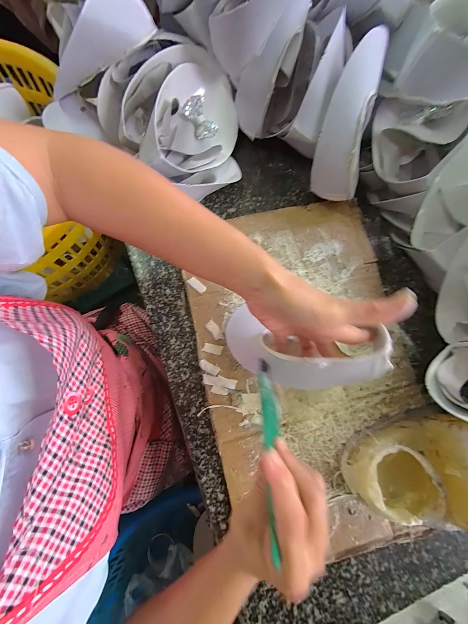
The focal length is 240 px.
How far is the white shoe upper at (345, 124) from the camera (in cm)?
30.2
